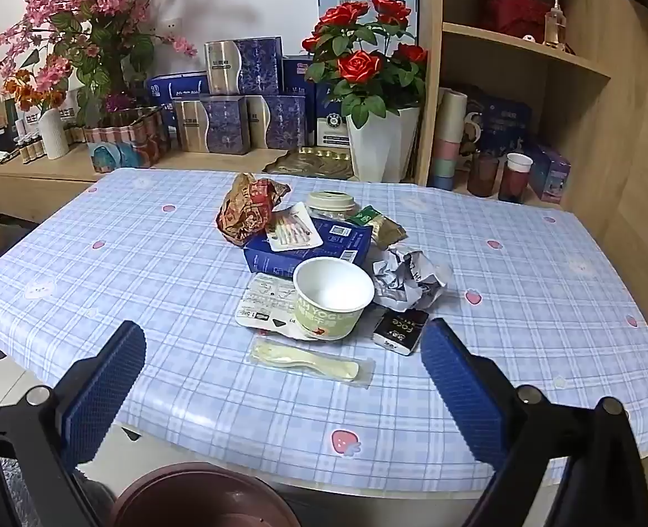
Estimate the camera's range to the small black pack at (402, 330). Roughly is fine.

It's 15 inches away.

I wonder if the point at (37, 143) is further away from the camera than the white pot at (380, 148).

Yes.

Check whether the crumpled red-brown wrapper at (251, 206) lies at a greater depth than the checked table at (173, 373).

Yes.

